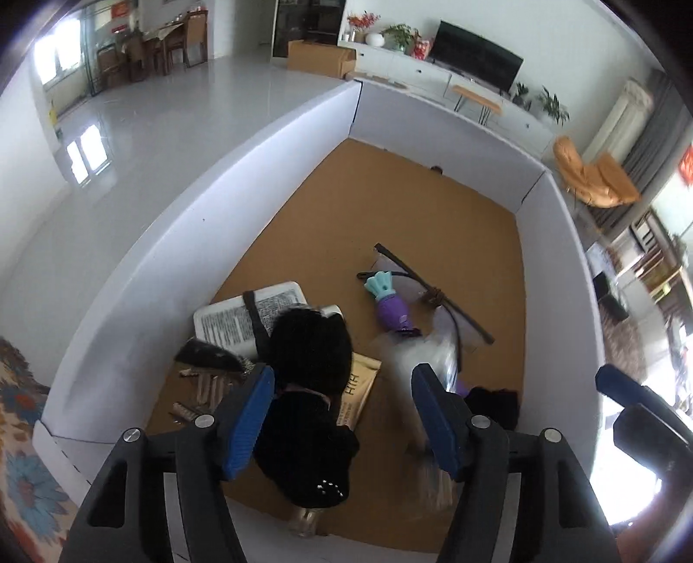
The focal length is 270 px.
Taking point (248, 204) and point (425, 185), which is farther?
point (425, 185)

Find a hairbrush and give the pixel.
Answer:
(208,353)

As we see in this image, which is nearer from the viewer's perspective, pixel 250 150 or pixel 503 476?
pixel 503 476

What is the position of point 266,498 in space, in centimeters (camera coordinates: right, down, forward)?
(-5.4, 14.7, 14.8)

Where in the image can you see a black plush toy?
(308, 347)

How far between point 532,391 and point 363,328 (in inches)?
7.03

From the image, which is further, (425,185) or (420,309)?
(425,185)

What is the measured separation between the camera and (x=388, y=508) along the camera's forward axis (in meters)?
0.153

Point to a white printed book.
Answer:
(243, 316)

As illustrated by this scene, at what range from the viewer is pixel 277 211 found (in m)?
0.278

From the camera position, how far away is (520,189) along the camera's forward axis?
32.2cm

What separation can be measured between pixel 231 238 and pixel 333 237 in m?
0.104

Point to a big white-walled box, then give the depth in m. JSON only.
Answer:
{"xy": [260, 173], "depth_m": 0.213}

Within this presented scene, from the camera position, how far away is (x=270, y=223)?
26.9 cm

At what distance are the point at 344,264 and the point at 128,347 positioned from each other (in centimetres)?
19.9

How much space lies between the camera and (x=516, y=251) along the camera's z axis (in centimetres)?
31.5

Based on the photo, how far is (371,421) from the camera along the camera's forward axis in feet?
0.605

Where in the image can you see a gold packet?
[360,390]

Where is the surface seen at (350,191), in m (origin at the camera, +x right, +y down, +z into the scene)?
(0.012, -0.130, 0.310)

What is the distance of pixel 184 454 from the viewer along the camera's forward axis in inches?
2.11

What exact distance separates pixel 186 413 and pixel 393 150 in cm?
42.1

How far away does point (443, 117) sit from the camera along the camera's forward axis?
0.977 ft

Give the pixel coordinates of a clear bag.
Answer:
[433, 290]
